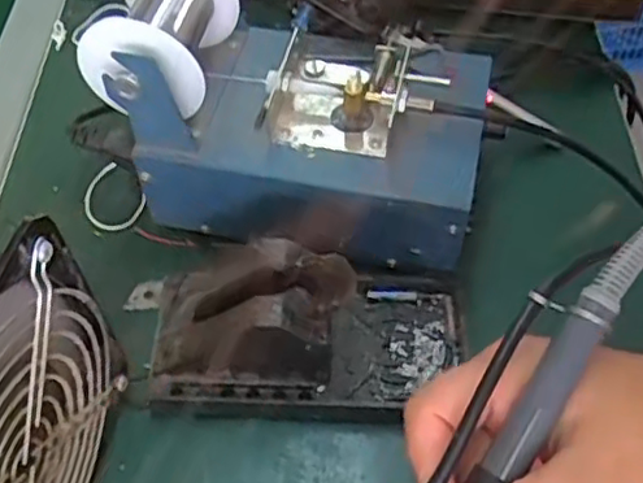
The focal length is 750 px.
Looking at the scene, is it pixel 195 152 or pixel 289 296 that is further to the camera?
pixel 195 152

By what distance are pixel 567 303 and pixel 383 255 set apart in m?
0.165

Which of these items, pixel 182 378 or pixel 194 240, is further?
pixel 194 240

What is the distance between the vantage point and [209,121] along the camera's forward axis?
0.399 metres

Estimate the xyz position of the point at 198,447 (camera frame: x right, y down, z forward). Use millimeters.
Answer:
(-61, 101, 373)

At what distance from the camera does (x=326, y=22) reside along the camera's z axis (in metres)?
0.428

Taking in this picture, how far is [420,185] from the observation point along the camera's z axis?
374 mm

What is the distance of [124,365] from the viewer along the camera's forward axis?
38.2cm

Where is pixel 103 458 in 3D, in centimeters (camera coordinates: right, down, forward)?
(-10.8, 10.7, 36.9)

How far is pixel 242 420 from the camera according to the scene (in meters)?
0.380

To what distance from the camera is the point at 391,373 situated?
388 millimetres

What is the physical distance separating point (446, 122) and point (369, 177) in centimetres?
5.0

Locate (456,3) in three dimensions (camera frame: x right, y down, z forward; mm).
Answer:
(97, -171, 542)

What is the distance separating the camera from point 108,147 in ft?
1.363

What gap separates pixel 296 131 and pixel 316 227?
54mm

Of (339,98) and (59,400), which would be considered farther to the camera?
(339,98)

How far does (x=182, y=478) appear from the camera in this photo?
1.196 ft

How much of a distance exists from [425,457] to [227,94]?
8.97 inches

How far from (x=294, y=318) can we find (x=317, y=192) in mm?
76

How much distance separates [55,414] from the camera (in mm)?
306

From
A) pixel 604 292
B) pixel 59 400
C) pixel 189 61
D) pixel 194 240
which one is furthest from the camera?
pixel 194 240

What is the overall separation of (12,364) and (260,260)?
12.5cm

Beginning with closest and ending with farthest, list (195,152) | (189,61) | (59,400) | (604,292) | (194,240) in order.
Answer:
(604,292)
(59,400)
(189,61)
(195,152)
(194,240)
